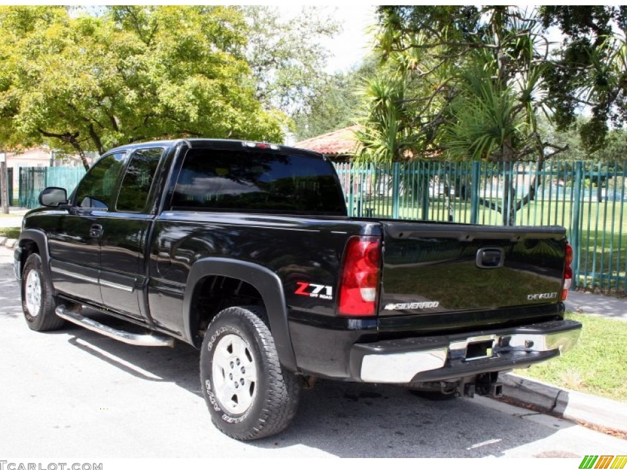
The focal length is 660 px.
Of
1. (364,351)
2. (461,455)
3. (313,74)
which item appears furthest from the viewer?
(313,74)

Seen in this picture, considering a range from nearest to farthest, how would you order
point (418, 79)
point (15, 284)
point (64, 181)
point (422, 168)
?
point (15, 284) < point (422, 168) < point (418, 79) < point (64, 181)

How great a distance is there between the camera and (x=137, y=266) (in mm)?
5044

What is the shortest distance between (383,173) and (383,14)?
2.93 metres

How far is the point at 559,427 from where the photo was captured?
4.61 metres

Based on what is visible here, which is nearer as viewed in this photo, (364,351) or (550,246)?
(364,351)

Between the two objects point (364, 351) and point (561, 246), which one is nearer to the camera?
point (364, 351)

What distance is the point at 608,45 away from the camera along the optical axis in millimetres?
10974

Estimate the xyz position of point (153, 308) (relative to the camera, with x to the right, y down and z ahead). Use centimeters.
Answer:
(-119, 55, 489)

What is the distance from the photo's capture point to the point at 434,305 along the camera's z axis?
376 centimetres

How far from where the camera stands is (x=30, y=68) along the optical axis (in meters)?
13.3

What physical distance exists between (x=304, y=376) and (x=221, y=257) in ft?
3.00

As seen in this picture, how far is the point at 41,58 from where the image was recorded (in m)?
13.5

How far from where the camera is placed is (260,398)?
3.91 metres

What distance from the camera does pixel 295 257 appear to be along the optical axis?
12.3 ft

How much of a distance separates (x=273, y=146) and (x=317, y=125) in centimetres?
4753

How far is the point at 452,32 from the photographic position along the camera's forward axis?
12.8 metres

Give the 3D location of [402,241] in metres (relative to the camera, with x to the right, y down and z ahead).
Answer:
(0.48, 0.03, 3.57)

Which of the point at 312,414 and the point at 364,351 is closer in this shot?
the point at 364,351

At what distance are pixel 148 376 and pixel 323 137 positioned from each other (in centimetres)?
2599

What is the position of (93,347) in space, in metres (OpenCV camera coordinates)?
(-2.14, 1.09, 6.39)

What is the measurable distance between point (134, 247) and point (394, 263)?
2367 millimetres

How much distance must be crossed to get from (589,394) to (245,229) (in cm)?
289
